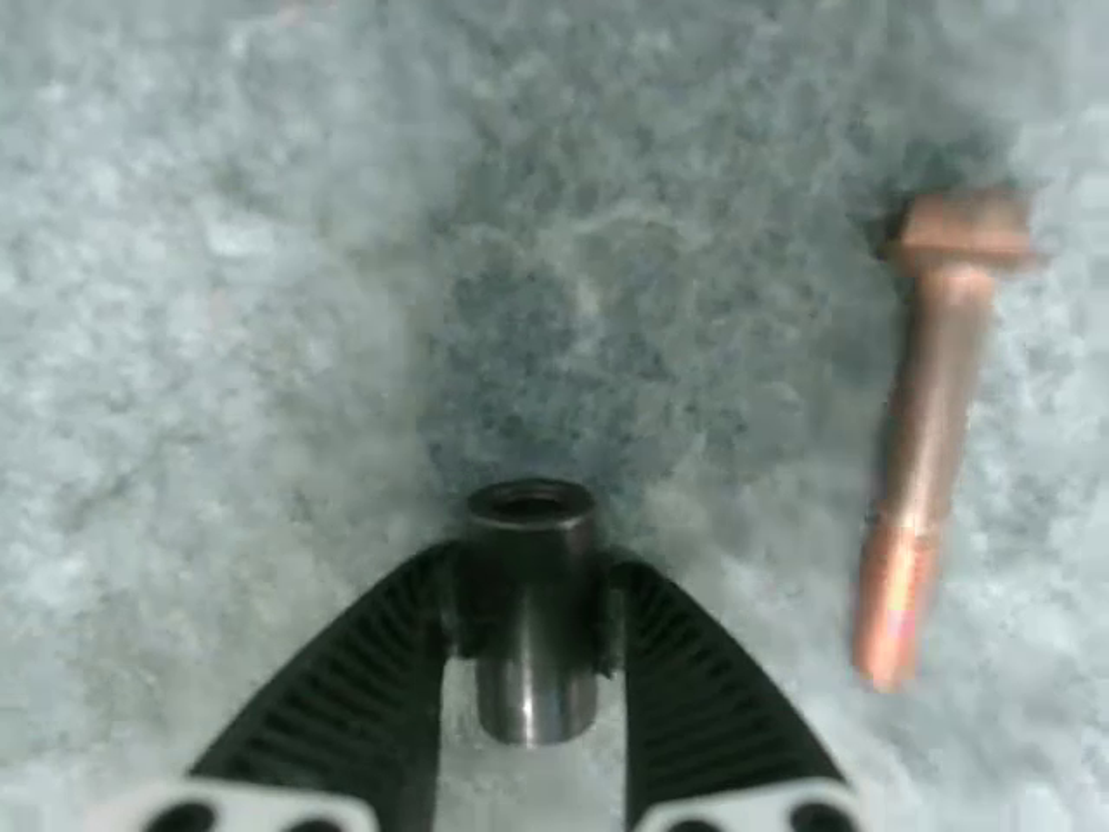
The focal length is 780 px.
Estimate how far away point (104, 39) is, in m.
0.093
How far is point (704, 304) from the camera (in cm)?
10.5
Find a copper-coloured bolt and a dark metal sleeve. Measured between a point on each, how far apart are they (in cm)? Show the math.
Copper-coloured bolt: pixel (927, 435), depth ≈ 10.5 cm
Dark metal sleeve: pixel (529, 633), depth ≈ 10.4 cm
Gap in the image plane ≈ 5.9 cm
Depth gap = 10.5 - 10.4 = 0.1 cm
Distance = √(gap in the image plane² + depth gap²) = √(5.9² + 0.1²) = 5.9 cm
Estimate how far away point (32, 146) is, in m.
0.096
